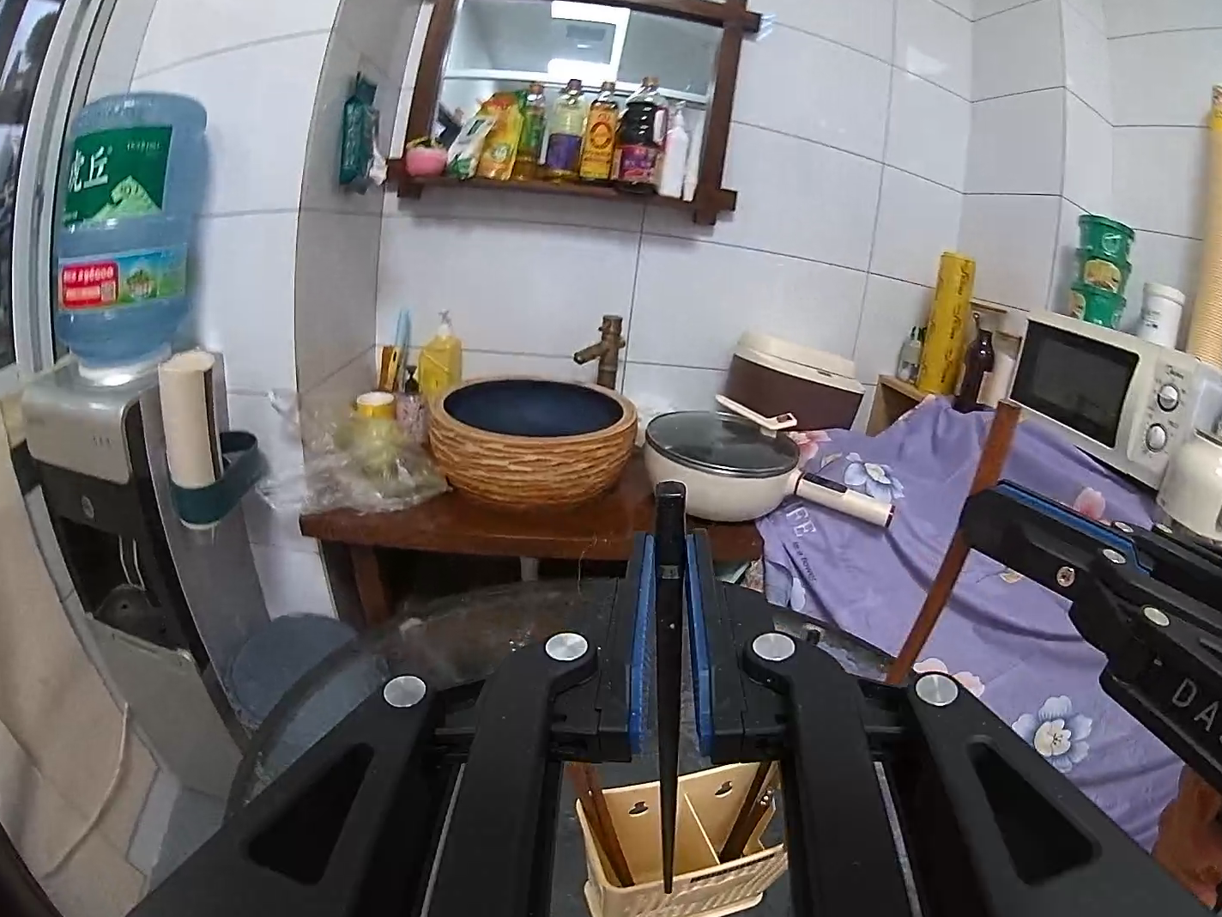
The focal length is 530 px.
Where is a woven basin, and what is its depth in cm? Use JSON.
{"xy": [534, 440], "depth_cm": 77.9}
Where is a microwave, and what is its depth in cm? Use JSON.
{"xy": [1103, 379], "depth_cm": 76.0}
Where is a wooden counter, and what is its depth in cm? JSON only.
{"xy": [502, 527], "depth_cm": 79.0}
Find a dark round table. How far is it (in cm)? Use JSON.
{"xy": [466, 622], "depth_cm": 57.0}
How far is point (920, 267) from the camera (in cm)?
129.4
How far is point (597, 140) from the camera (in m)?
0.962
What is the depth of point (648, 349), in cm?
121.0
